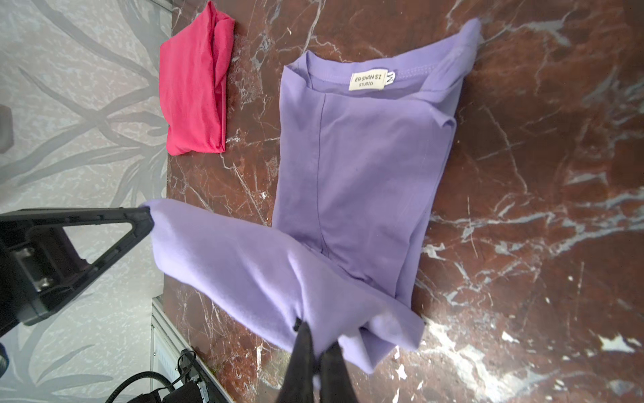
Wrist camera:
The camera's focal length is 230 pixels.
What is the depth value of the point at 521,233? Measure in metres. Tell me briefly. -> Measured from the camera, the point at 521,233 is 0.158 m away.
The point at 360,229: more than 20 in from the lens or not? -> no
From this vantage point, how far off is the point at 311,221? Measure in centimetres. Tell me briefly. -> From the viewpoint of this photo, the point at 311,221 is 25.9 cm away.
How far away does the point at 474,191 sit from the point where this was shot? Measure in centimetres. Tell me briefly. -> Looking through the camera, the point at 474,191 is about 17.4 cm away.
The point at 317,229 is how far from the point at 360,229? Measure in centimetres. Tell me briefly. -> The point at 360,229 and the point at 317,229 sit about 5.1 cm from each other.
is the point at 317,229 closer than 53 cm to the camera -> yes
